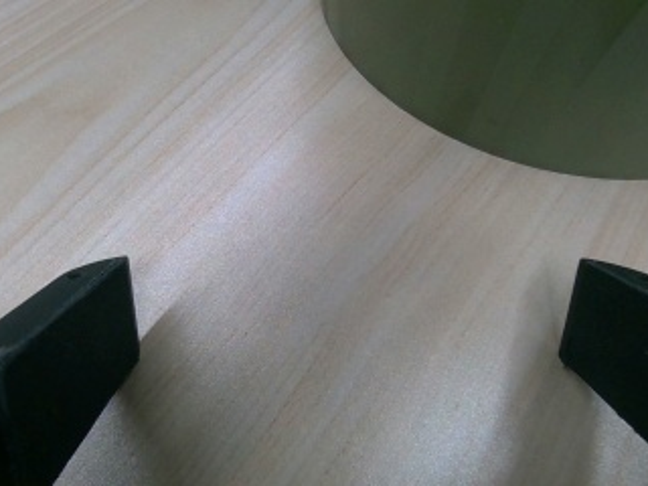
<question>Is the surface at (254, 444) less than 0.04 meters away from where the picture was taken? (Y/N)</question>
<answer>N</answer>
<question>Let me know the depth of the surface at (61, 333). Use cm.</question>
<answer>Its depth is about 6.2 centimeters.</answer>
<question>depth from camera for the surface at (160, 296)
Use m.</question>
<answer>Roughly 0.103 meters.</answer>
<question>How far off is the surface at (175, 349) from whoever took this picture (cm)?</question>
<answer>The camera is 9.8 centimeters from the surface at (175, 349).</answer>
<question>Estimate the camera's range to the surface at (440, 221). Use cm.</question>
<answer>Roughly 11.5 centimeters.</answer>
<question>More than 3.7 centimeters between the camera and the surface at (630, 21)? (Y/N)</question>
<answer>Y</answer>
